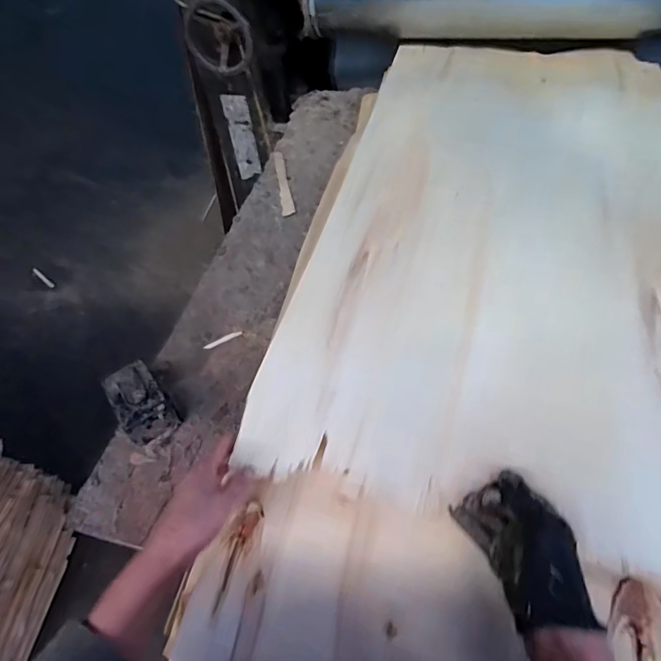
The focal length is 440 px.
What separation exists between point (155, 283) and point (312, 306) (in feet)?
5.207

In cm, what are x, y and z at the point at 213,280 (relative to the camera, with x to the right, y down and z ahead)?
(-22.6, -9.9, 85.4)

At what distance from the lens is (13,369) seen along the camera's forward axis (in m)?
1.731

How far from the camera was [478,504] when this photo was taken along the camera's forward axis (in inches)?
16.45

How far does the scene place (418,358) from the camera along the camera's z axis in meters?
0.533

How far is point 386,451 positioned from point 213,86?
1083 mm

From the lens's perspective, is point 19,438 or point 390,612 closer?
point 390,612

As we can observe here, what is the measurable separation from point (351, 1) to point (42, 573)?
1.643 metres

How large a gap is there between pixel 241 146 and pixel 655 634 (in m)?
1.295

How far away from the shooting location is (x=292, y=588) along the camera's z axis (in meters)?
0.457

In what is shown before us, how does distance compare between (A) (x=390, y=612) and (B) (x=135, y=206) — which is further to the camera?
(B) (x=135, y=206)

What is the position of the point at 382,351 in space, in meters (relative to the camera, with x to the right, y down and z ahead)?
(0.066, 0.026, 0.550)

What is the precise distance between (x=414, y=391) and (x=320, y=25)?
1.039 m

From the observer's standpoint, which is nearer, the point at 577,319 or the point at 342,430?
the point at 342,430

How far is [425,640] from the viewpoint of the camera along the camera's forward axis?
1.377 feet

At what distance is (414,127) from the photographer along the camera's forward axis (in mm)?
861

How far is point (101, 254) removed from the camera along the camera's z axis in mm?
1915

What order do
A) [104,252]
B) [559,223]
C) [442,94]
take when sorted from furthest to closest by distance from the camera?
[104,252] > [442,94] > [559,223]

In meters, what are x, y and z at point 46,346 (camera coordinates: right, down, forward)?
(-1.154, 0.063, 1.795)

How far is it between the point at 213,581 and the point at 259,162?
3.614ft

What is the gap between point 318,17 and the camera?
1086 mm

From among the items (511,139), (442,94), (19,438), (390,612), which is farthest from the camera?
(19,438)

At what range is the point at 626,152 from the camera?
0.769 metres
